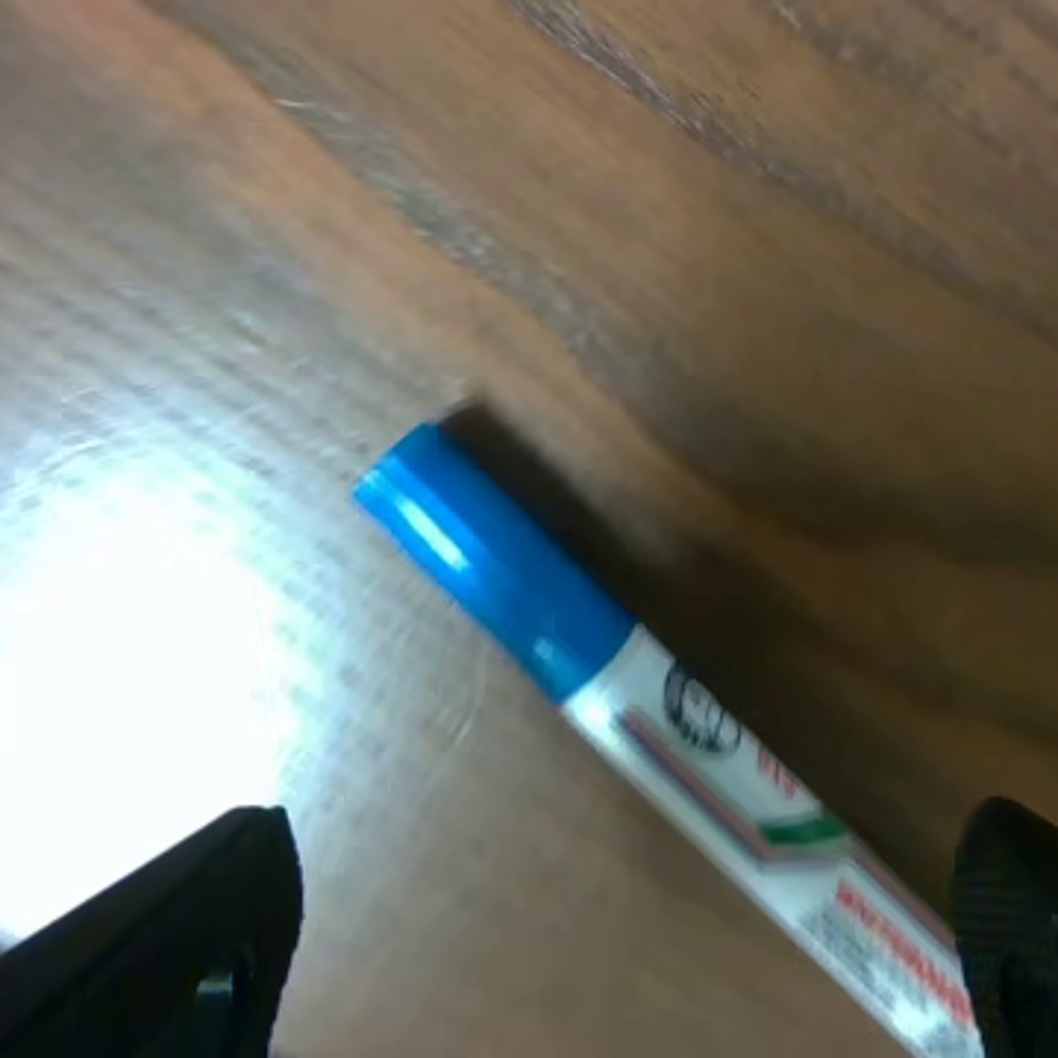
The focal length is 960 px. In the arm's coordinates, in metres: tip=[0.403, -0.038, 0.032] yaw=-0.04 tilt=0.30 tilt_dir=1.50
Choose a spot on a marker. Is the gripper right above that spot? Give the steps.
Marker: at (674, 745)
Going straight down, the gripper lands at: (615, 768)
Offset right in the image ≈ 0.008 m
Offset up in the image ≈ 0.003 m
Image right, in the arm's axes = (cos(yaw), sin(yaw)) = (cos(-0.04), sin(-0.04)) = (0.999, -0.040)
Image up, in the arm's axes = (-sin(yaw), cos(yaw)) = (0.040, 0.999)
Move = offset right · image right + offset up · image up = 0.008 · (0.999, -0.040) + 0.003 · (0.040, 0.999) = (0.008, 0.003) m
New position = tip + move = (0.403, -0.038) + (0.008, 0.003) = (0.411, -0.035) m
Distance to move = √(0.008² + 0.003²) = 0.009 m
Lined up (within 0.02 m)? 0.009 < 0.02, so yes
